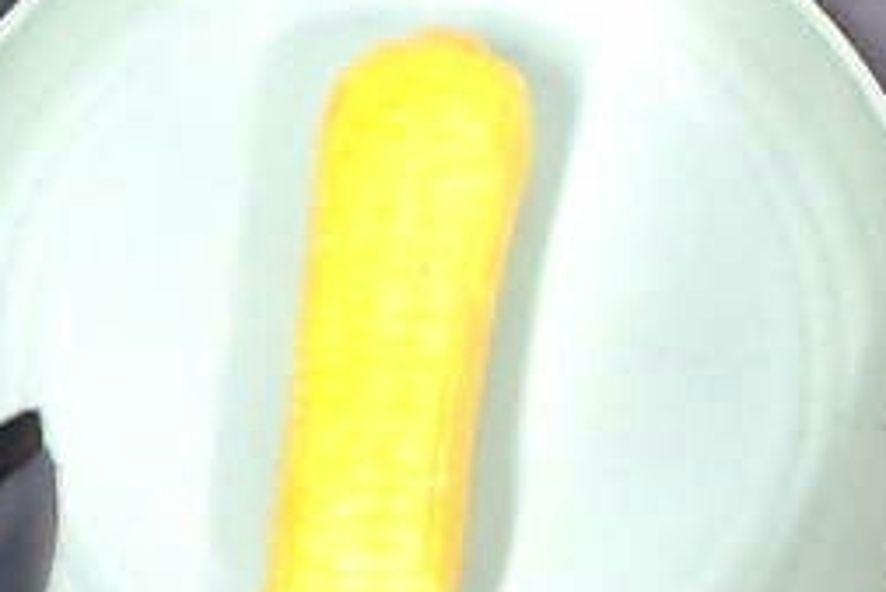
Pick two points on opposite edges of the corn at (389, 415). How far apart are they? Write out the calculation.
Physical span ~ 3.3 cm
Endpoints: (292, 399), (475, 429)
Span in pixels = sqrt((475 - 292)**2 + (429 - 399)**2) = 185 px
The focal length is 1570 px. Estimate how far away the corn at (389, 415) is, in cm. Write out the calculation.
Distance from the camera = focal length * physical span / span in pixels = 1570 * 3.3 / 185 = 28.0 cm
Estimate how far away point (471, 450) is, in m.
0.285
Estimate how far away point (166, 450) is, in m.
0.304
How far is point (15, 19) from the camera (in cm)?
30.7
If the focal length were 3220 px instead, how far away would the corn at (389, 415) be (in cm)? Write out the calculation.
Distance from the camera = focal length * physical span / span in pixels = 3220 * 3.3 / 185 = 57.4 cm
